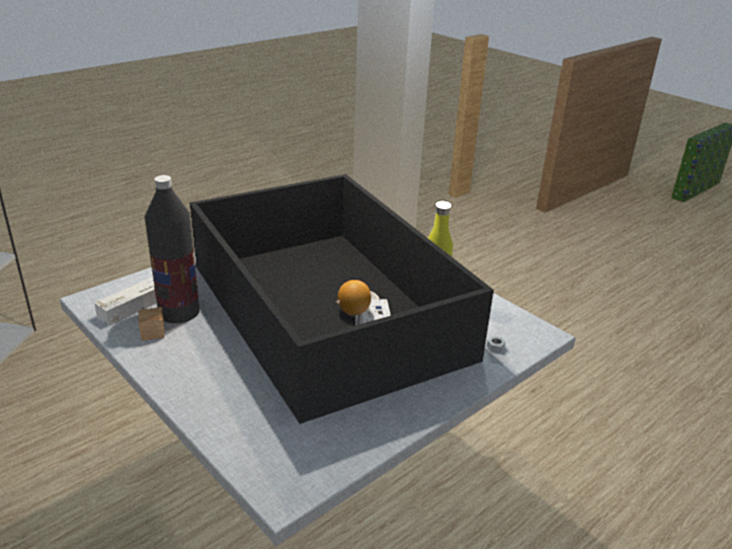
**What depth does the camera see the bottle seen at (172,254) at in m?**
1.39

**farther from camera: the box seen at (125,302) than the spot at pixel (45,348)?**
No.

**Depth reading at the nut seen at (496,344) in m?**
1.45

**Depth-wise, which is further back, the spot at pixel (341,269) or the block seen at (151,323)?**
spot at pixel (341,269)

